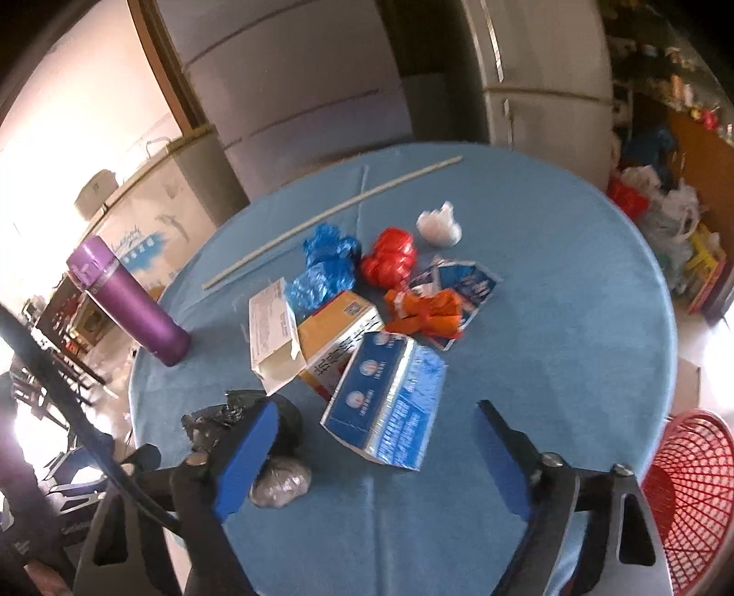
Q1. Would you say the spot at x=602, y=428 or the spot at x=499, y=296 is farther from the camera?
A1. the spot at x=499, y=296

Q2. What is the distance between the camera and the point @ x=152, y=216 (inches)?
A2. 33.3 inches

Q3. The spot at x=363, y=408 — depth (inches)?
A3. 7.1 inches

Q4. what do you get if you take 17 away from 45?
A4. it's 28

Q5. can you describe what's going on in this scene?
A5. a two-fingered gripper is reaching over a rounded table with a blue cover. on it are some cardboard boxes, crumpled plastic bags in different colours, a bottle and a long thin stick. there's a fridge in the background and some cluttered shelves off to the side.

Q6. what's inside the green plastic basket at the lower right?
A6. the basket is red, not green, and it looks empty

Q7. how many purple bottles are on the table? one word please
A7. one

